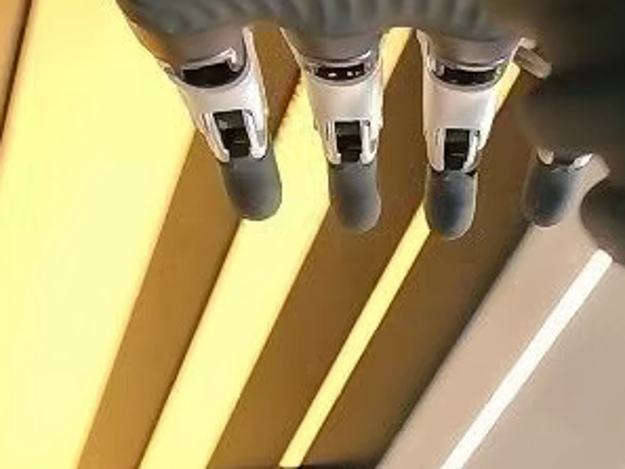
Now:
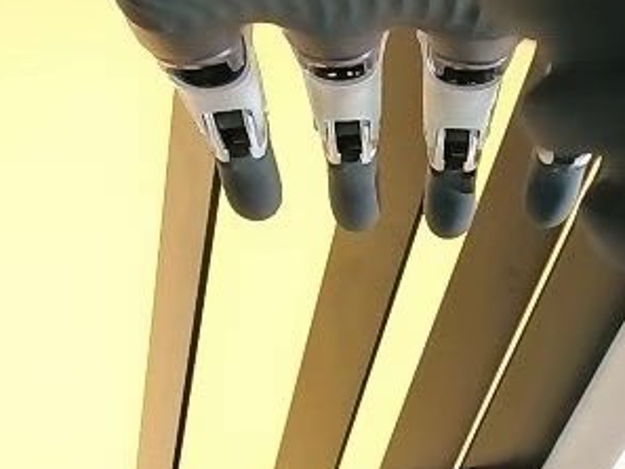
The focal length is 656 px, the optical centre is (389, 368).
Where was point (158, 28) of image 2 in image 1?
on the gripper
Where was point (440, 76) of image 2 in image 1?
on the gripper
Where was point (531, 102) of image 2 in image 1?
on the gripper
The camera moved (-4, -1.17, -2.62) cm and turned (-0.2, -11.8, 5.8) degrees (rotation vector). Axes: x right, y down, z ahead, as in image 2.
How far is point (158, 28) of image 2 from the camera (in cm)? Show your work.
Same point in image 1: it moves with the camera, so can't triangulate
Depth by eye ≈ 9.5 cm
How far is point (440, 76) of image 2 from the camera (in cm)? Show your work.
Same point in image 1: it moves with the camera, so can't triangulate
Depth by eye ≈ 14.8 cm
